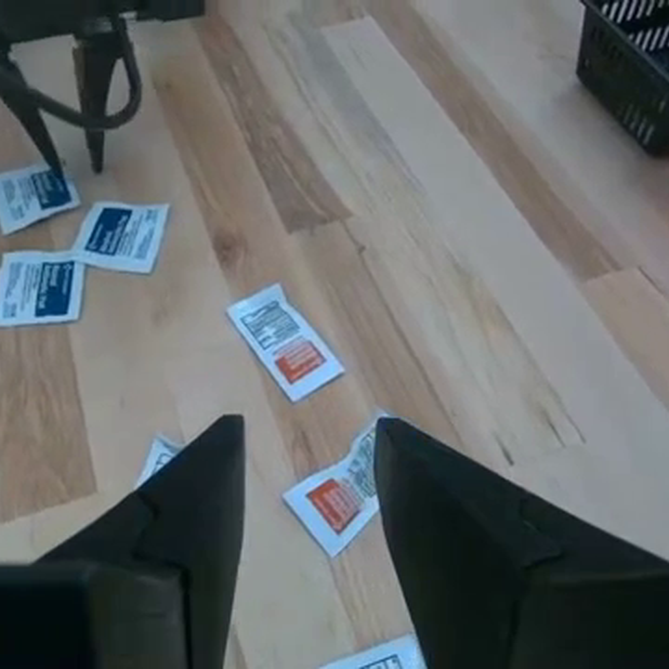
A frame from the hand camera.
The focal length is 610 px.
Q: Please report the distance between the lens and the red-printed packet at (296, 355). I need it in cm. Round it.
A: approximately 30 cm
Q: does the gripper's pointing line pass within 4 cm of the red-printed packet at (296, 355)
Reply YES or NO.
A: NO
Q: how much further does the gripper need to advance to be level with the black bin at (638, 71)
I need it in cm. Round it.
A: approximately 28 cm
